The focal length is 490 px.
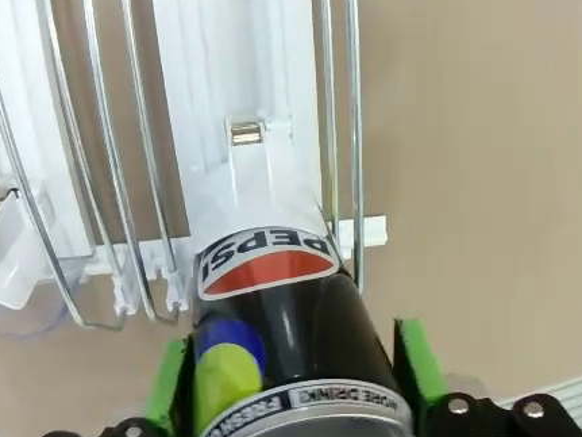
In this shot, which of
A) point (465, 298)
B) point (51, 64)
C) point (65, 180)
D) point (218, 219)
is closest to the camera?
point (218, 219)

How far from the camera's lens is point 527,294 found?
11.31 inches

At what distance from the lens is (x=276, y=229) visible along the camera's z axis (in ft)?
0.49

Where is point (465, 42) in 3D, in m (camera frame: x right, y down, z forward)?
(0.082, -0.081, 0.208)

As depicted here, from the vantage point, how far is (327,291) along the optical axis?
0.13 metres

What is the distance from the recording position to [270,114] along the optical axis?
0.21 metres

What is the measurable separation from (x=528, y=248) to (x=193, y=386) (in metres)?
0.23

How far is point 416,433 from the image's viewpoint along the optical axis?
0.334 feet

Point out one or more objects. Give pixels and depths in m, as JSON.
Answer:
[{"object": "can", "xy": [272, 319], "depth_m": 0.116}, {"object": "dispenser", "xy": [236, 69], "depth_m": 0.200}]

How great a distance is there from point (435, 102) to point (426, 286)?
0.11 meters

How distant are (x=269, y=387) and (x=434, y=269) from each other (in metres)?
0.19

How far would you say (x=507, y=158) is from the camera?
0.786ft

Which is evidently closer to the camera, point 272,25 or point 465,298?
point 272,25

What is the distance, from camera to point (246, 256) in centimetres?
13.9

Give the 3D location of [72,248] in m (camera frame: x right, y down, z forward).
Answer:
(-0.110, 0.016, 0.230)

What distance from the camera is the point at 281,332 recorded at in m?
0.11

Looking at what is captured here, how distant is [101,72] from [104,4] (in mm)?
30

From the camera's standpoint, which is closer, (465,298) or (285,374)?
(285,374)
